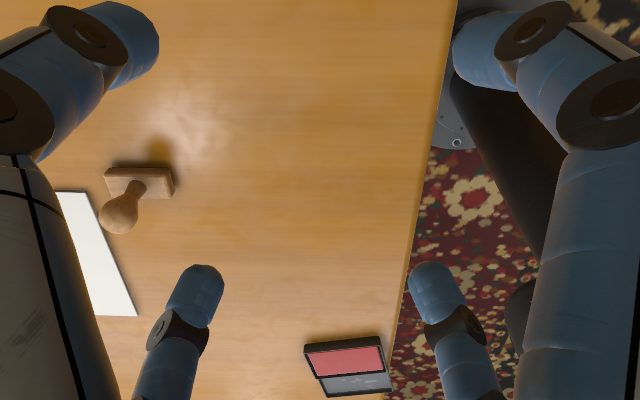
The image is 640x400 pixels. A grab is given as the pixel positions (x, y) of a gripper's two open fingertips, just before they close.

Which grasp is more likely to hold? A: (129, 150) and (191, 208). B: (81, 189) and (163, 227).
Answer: B

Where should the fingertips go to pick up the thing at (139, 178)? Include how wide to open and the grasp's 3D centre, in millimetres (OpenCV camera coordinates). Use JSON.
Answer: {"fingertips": [[87, 183], [160, 226]], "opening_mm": 73, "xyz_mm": [-180, 5, 380]}

